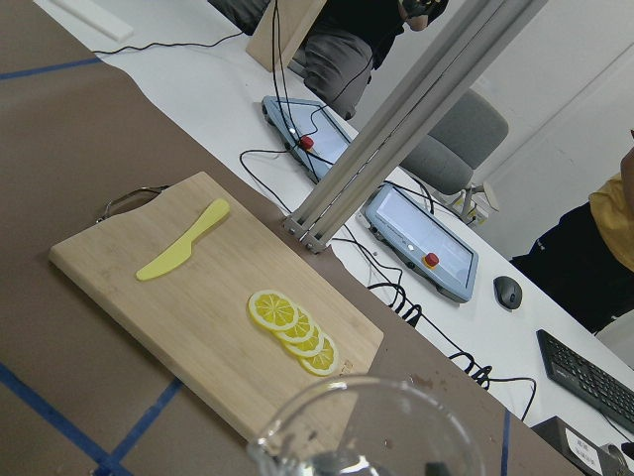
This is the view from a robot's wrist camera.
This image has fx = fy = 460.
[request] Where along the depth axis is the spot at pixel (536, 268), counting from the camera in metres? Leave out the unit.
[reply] 1.559
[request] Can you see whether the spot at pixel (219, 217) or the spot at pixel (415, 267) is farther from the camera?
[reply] spot at pixel (415, 267)
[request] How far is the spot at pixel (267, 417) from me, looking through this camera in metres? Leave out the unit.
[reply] 0.438
